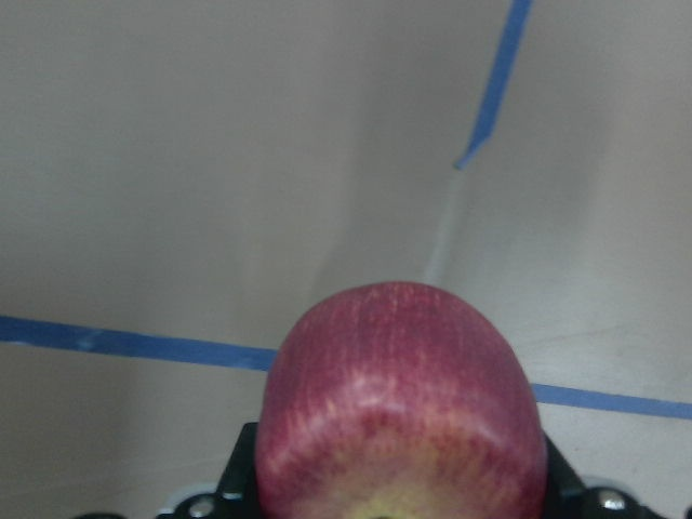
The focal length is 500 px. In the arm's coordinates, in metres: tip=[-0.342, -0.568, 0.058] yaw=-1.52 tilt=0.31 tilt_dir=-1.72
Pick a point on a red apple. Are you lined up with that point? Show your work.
Red apple: pixel (400, 415)
Spot straight below the gripper: (332, 366)
Gap right in the image ≈ -0.012 m, ignoring height (the point only appears right of the landing spot because of the viewpoint)
Gap up in the image ≈ 0.030 m, ignoring height (the point only appears below the landing spot because of the viewpoint)
Image right, in the arm's axes = (cos(yaw), sin(yaw)) = (cos(-1.52), sin(-1.52)) = (0.051, -0.999)
Image up, in the arm's axes = (-sin(yaw), cos(yaw)) = (0.999, 0.051)
Move = gap right × image right + gap up × image up = -0.012 × (0.051, -0.999) + 0.030 × (0.999, 0.051) = (0.029, 0.014) m
New position = tip + move = (-0.342, -0.568) + (0.029, 0.014) = (-0.313, -0.554) m
Distance to move = √(0.029² + 0.014²) = 0.032 m
Lined up (within 0.02 m)? 0.032 ≥ 0.02, so no
